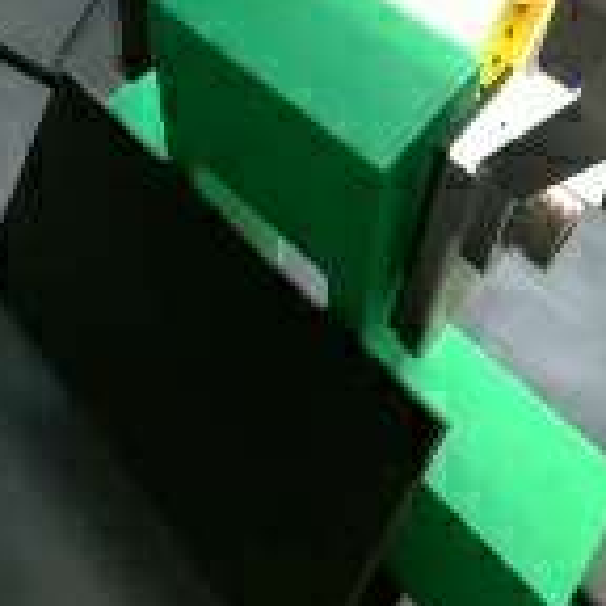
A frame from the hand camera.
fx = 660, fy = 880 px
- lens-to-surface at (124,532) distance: 0.13 metres
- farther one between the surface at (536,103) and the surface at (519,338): The surface at (519,338)
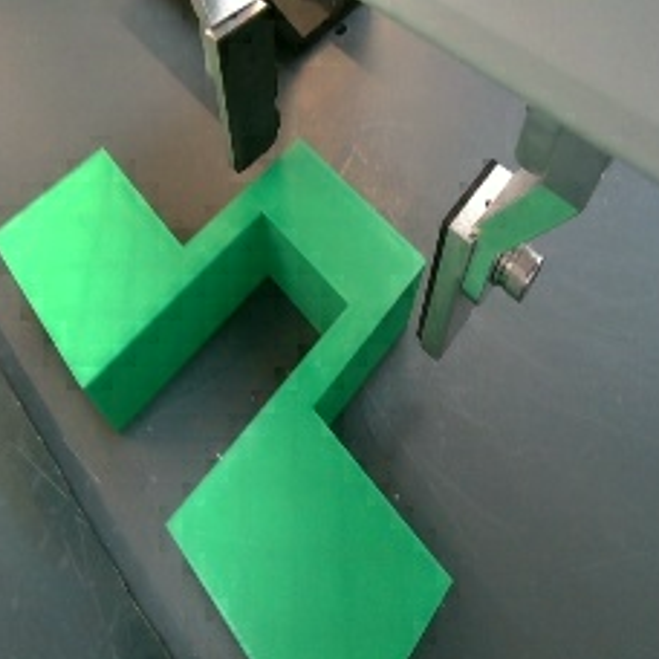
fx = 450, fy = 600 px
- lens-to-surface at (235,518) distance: 0.12 metres
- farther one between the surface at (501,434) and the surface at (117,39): The surface at (117,39)
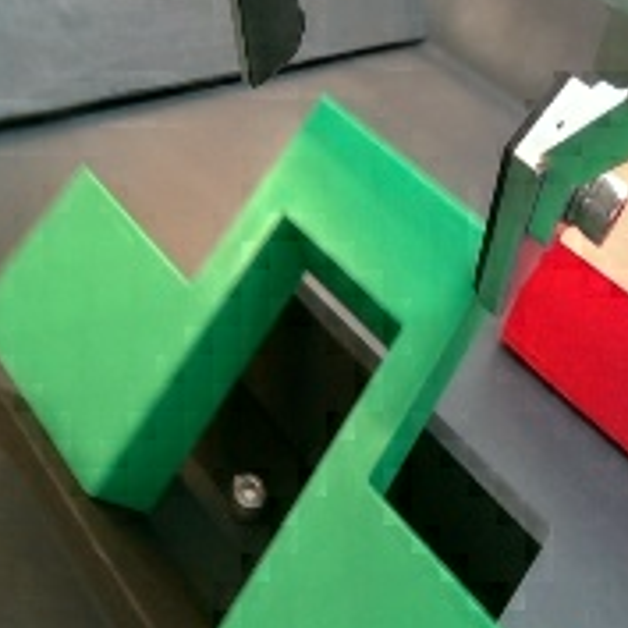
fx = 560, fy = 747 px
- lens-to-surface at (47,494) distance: 0.13 metres
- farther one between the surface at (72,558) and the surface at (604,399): The surface at (604,399)
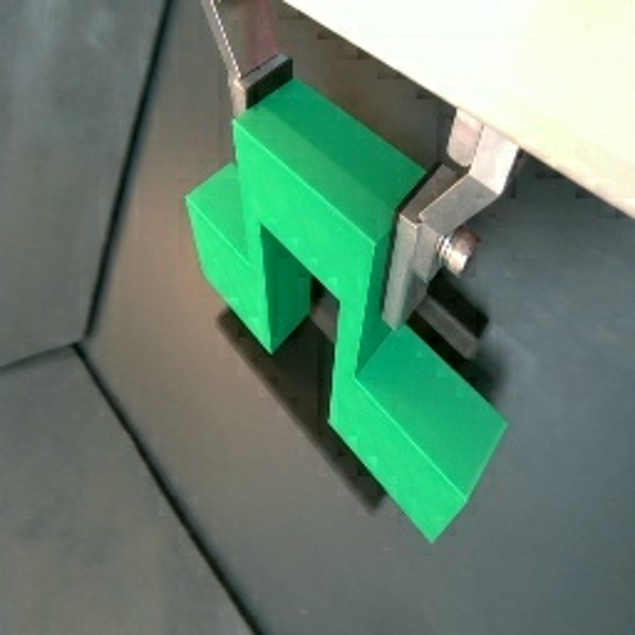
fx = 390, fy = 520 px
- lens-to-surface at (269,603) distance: 0.28 metres
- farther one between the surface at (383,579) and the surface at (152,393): The surface at (152,393)
